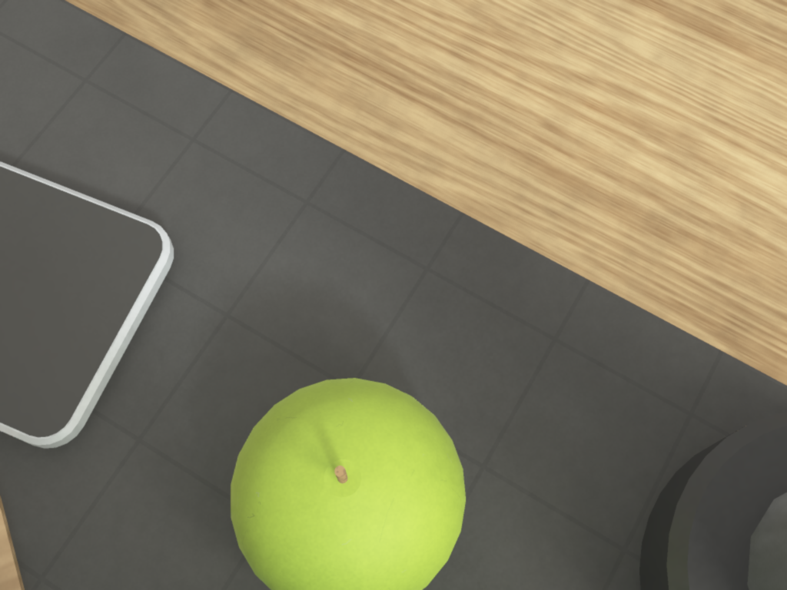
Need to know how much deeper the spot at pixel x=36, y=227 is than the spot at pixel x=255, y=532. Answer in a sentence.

The camera's distance to the spot at pixel x=36, y=227 is greater than its distance to the spot at pixel x=255, y=532 by 6.9 cm.

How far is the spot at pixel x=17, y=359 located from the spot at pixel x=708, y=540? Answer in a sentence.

The straight-line distance between the spot at pixel x=17, y=359 and the spot at pixel x=708, y=540 is 20.3 cm.

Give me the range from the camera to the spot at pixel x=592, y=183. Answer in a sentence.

The camera's distance to the spot at pixel x=592, y=183 comes out to 105.1 cm.

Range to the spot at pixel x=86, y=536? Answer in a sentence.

In this image, the depth of the spot at pixel x=86, y=536 is roughly 25.8 cm.

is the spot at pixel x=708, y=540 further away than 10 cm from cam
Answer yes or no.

Yes.

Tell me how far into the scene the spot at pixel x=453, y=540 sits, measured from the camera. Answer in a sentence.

The estimated depth of the spot at pixel x=453, y=540 from the camera is 22.4 cm.

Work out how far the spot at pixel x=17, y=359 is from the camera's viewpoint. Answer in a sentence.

The spot at pixel x=17, y=359 has a depth from the camera of 26.6 cm.

